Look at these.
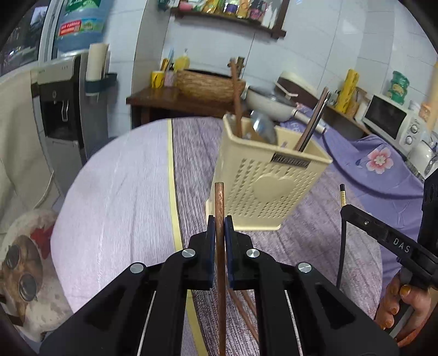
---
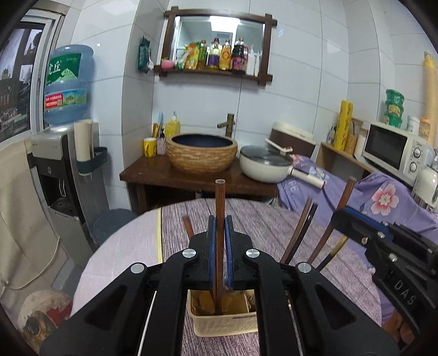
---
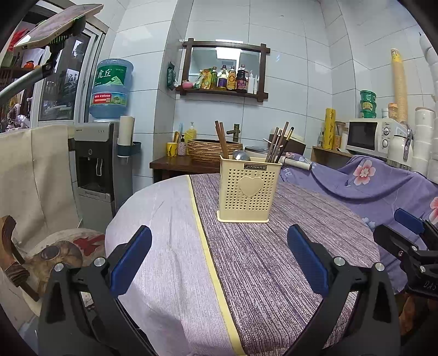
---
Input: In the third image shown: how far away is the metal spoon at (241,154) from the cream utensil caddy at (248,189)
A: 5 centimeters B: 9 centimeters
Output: B
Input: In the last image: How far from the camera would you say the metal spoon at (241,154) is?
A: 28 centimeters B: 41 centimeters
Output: B
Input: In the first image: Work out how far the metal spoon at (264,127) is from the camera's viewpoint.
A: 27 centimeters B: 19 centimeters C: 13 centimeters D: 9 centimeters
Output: B
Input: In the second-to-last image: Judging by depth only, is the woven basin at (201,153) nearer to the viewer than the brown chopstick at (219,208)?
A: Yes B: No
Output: B
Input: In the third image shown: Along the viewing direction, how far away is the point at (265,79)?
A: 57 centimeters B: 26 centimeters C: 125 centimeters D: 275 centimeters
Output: C
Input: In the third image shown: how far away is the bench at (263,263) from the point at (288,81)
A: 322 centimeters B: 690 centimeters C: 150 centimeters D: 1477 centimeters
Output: C
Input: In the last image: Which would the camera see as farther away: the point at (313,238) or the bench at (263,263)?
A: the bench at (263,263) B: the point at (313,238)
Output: B
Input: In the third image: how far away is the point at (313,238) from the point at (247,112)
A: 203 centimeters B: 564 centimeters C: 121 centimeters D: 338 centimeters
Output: C
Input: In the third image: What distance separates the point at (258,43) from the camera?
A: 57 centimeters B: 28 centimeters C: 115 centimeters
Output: C
